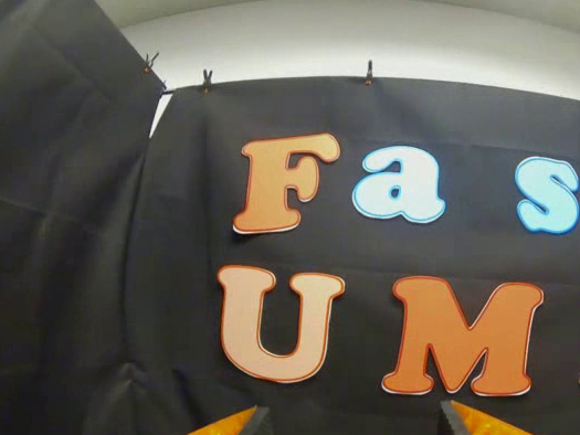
Operator: From pixel (510,38), how far is pixel (95,152) in inches? Tell me briefly.
Robot: roughly 111 in
Operator: Which one is farther, camera-wise: pixel (413,174) or pixel (148,28)? Tell me briefly.
Robot: That's pixel (148,28).
Operator: Pixel (95,152) — depth in inches? Tell me briefly.
Robot: Roughly 36 in from the viewpoint.
Operator: If I'm looking through this camera, how far away is pixel (470,209) in inches? Tell me briefly.
Robot: Maybe 31 in.
